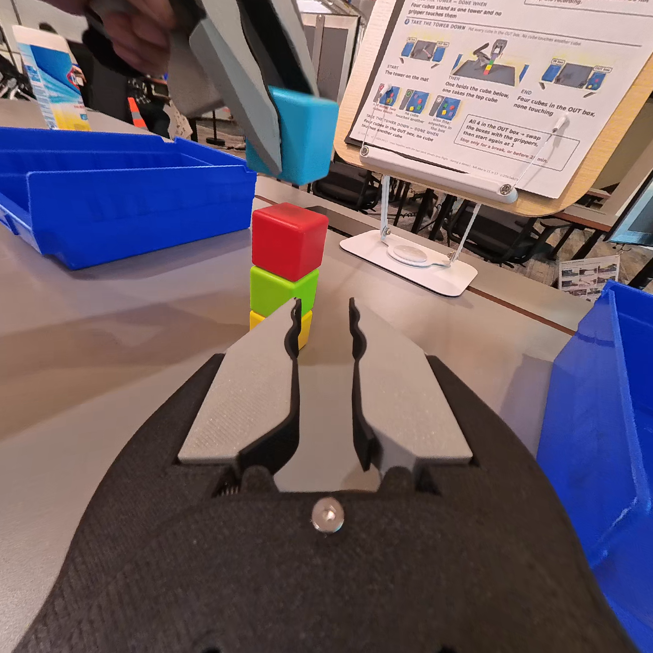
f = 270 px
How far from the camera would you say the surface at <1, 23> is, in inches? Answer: ~142.6 inches
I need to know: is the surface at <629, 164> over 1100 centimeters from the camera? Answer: no
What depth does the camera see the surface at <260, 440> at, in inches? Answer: ~2.6 inches
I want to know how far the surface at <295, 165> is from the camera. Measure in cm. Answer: ~15.9 centimeters
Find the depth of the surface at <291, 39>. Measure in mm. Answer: ~160 millimeters
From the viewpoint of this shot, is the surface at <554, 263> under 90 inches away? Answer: no
